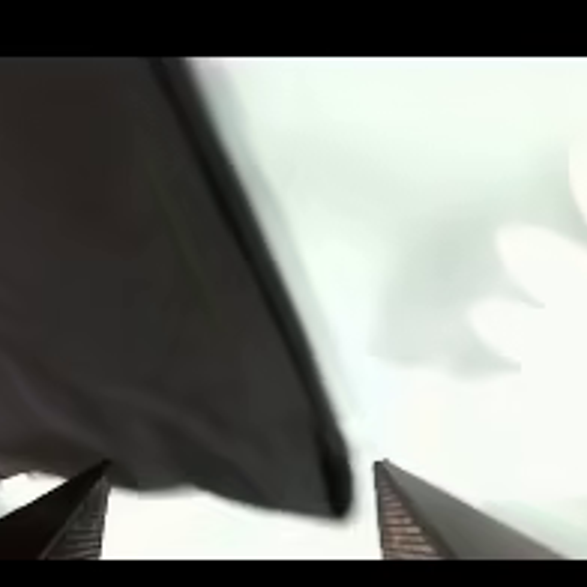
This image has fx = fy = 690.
depth separation pixel <480, 229> to pixel <244, 172>: 26 mm.
depth at pixel <85, 507>: 160 mm.
farther from viewpoint pixel <321, 315> vs pixel <247, 537>: Pixel <247, 537>.
measured depth of pixel <390, 178>: 164 mm.
distance between pixel <390, 178> and pixel <321, 315>: 48 mm.
real distance pixel <480, 229> to pixel <489, 513>: 89 mm.
straight-line distance pixel <247, 537> to pixel <244, 172>: 170 mm.
pixel <489, 513> z-depth: 198 mm.
